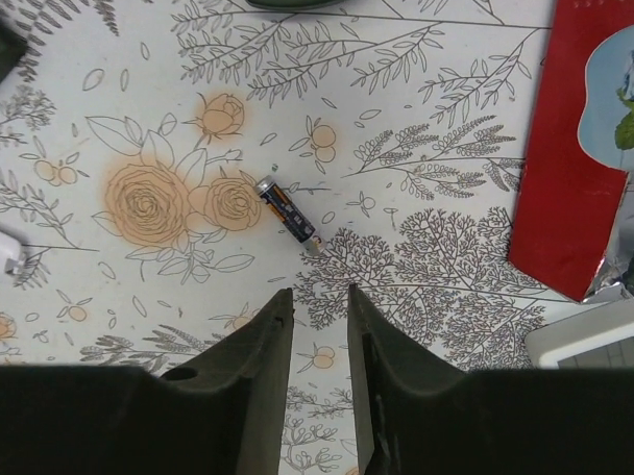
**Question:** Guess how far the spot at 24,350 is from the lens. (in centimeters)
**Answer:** Approximately 22.8 centimeters

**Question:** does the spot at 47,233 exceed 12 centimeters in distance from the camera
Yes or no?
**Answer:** Yes

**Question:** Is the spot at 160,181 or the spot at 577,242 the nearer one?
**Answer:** The spot at 577,242

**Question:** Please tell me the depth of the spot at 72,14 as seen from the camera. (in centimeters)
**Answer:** Approximately 16.5 centimeters

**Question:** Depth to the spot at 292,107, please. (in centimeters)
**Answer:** Approximately 17.6 centimeters

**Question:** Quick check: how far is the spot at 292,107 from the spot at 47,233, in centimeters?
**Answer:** Approximately 13.5 centimeters

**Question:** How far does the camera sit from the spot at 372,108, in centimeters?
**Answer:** Approximately 17.5 centimeters

